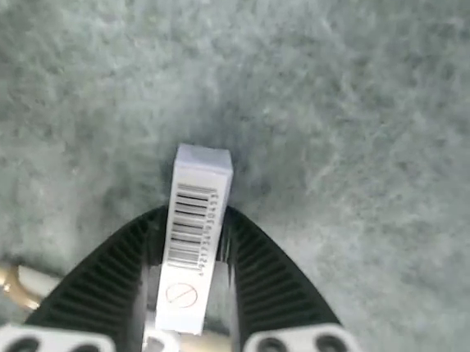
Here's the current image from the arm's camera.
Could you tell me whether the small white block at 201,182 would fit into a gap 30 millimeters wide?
yes
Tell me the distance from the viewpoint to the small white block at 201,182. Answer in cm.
From the lens, the small white block at 201,182 is about 10.2 centimeters away.
